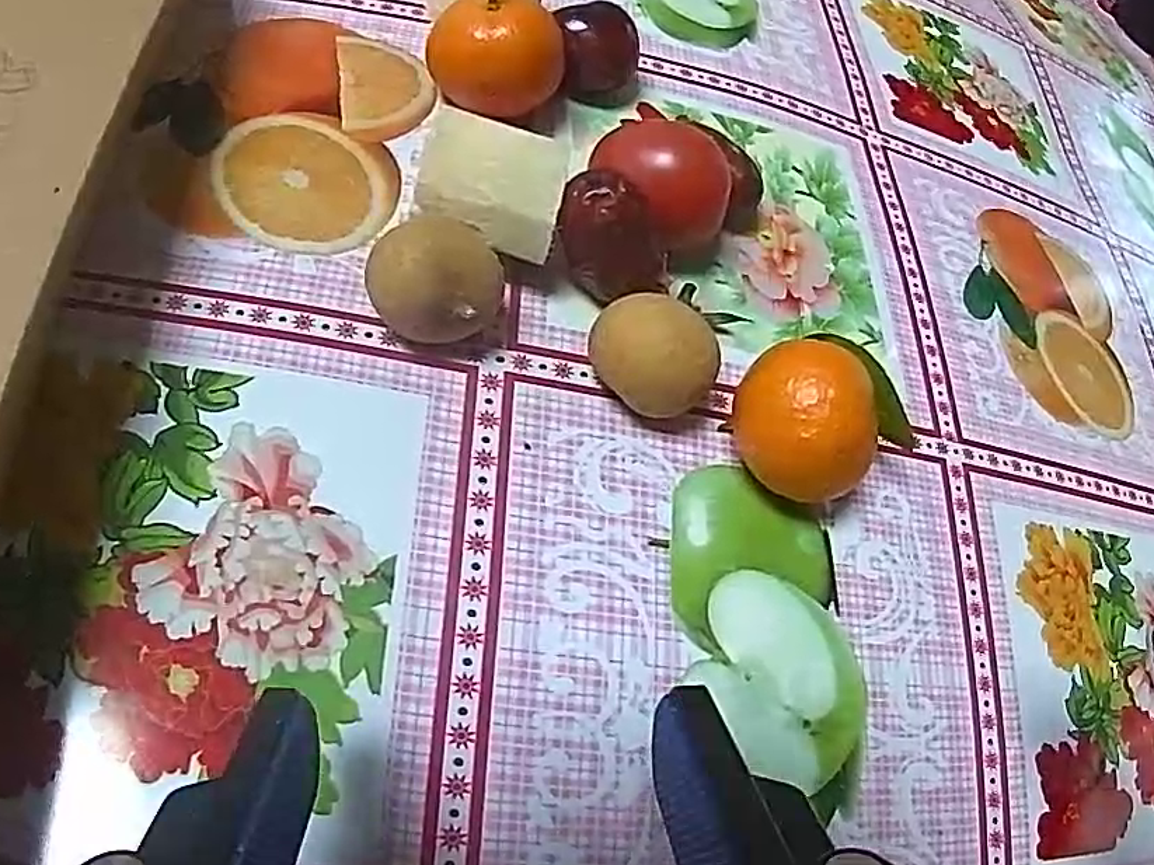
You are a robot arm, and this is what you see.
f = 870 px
<question>To get to the red tomato at column 669, row 163, does the orange at column 802, row 417 need to travel up or down in the frame?</question>
<answer>up</answer>
<question>Keeping the camera still, which direction would the orange at column 802, row 417 have to move to be centred left-to-right in the image? Answer left or right.</question>
<answer>left</answer>
<question>In the camera's frame, what displacement brings the tan round fruit at column 654, row 346 to where the orange at column 802, row 417 is? Give left/right, up/down and forward/back. I need it in centimeters.</question>
<answer>2.9 right / 1.5 down / 0.8 back</answer>
<question>Is the tan round fruit at column 654, row 346 over 5.3cm across? Answer yes or no.</question>
<answer>No.</answer>
